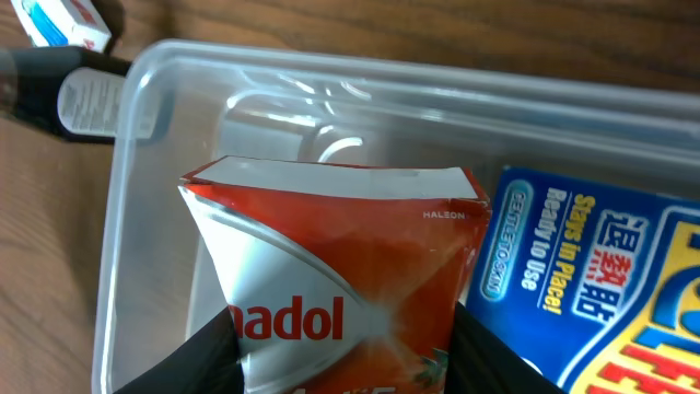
Euclidean distance point (570,215) to point (386,310) (millimeters) = 81
measured depth of point (386,310) (millimeters) = 74
farther from lens, point (570,215) or point (261,46) = point (261,46)
point (436,60) distance to camera (millimeters) = 163
point (321,205) range from camera (millimeters) = 71
closer: point (175,163) or point (236,215) = point (236,215)
